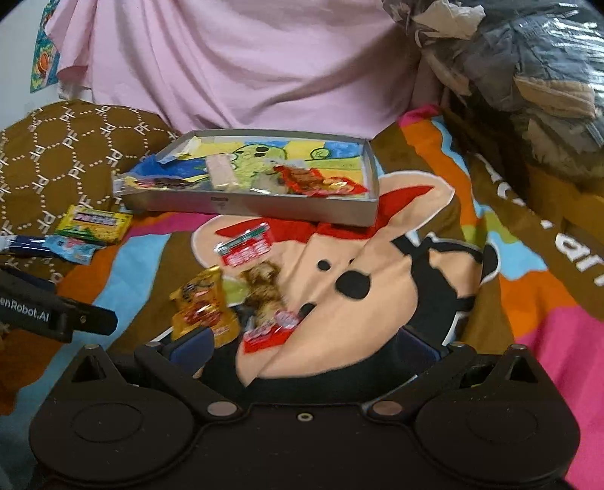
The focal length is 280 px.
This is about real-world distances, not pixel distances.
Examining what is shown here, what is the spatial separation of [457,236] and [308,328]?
186 millimetres

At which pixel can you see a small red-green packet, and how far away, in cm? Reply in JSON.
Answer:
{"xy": [247, 245], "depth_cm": 31.1}

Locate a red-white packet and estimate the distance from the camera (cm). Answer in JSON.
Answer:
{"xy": [268, 332], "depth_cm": 23.9}

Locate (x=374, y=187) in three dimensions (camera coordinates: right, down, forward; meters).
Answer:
(0.088, -0.092, 0.343)

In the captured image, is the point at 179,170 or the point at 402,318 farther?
the point at 179,170

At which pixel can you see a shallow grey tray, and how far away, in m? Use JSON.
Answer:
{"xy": [264, 205], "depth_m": 0.317}

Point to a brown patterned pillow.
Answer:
(57, 151)

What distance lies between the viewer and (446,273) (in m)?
0.220

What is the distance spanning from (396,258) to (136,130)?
19.60 inches

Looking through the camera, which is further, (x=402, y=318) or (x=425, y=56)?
(x=425, y=56)

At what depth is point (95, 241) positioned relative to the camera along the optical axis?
305 millimetres

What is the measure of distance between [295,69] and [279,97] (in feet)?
0.220

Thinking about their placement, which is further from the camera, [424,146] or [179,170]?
[179,170]

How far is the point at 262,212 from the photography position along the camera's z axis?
324mm

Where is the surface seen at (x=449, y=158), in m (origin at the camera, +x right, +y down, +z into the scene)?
(0.225, -0.158, 0.379)

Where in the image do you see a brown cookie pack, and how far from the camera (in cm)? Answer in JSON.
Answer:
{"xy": [264, 287], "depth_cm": 26.9}

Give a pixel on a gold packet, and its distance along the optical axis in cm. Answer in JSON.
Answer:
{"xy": [202, 305], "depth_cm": 25.2}

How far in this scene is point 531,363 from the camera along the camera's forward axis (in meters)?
0.063

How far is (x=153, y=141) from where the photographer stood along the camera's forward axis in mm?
451

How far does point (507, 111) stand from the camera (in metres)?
0.294

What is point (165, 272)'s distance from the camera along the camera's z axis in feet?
0.932

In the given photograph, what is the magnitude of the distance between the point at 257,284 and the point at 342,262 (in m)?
0.091

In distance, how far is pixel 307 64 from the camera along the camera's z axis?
0.469 meters
